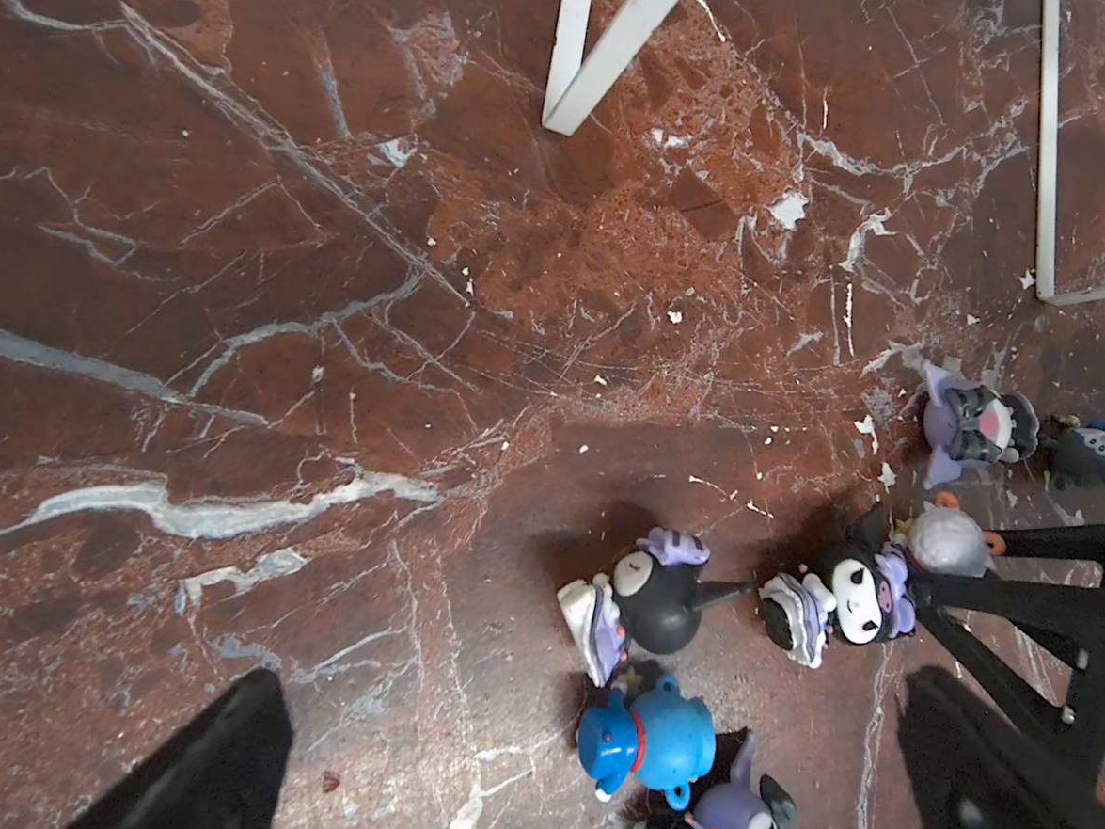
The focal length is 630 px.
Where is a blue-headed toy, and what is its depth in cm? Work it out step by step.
Position in the image: (651, 740)
Edges: (578, 730), (715, 748)
Size in pixels = sqrt((715 - 578)^2 + (748 - 730)^2) = 138 px
Actual size ≈ 4.8 cm
Distance = focal length * actual size / size in pixels = 630 * 4.8 / 138 = 21.9 cm
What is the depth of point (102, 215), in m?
0.197
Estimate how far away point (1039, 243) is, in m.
0.350
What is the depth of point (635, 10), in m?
0.177
